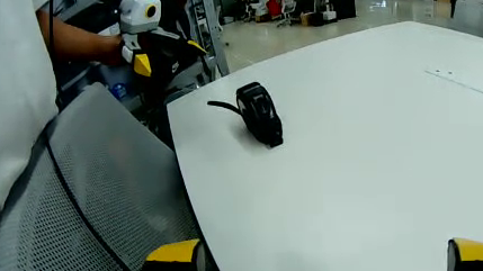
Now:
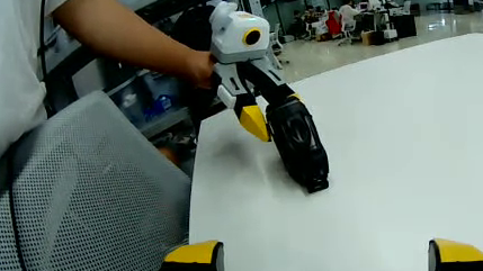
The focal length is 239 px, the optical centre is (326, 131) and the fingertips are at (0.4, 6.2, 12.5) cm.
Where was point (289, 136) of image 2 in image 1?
[257, 109]
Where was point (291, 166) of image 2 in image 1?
[257, 132]
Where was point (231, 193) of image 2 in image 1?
[209, 163]
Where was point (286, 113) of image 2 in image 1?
[253, 93]
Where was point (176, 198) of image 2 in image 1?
[166, 170]
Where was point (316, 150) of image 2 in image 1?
[274, 118]
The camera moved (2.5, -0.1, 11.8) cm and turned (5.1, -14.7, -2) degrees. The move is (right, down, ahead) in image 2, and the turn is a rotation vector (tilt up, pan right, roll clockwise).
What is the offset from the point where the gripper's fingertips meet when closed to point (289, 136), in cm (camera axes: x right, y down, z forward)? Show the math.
In image 1: (257, 109)
Lens distortion: too large to triangulate
Depth by eye ≈ 24.5 cm
Right of the camera = (x − centre x) × depth ÷ focal length = (289 − 326) × 24.5 ÷ 239 = -3.8 cm
Down from the camera = (y − centre y) × depth ÷ focal length = (136 − 131) × 24.5 ÷ 239 = 0.5 cm
Offset = (right, down, depth) − fingertips = (-3.8, 0.5, 24.5) − (0.4, 6.2, 12.5) = (-4.2, -5.7, 12.0) cm
If I closed now, would that point be between the fingertips? no
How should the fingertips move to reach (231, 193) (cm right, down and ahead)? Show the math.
In image 1: (209, 163)
Lens distortion: too large to triangulate
Depth by eye ≈ 27.4 cm
Right of the camera ≈ -11.9 cm
Down from the camera ≈ 7.8 cm
Offset = (right, down, depth) − fingertips = (-11.9, 7.8, 27.4) − (0.4, 6.2, 12.5) = (-12.3, 1.6, 14.9) cm
If I closed now, would that point be between the fingertips? no
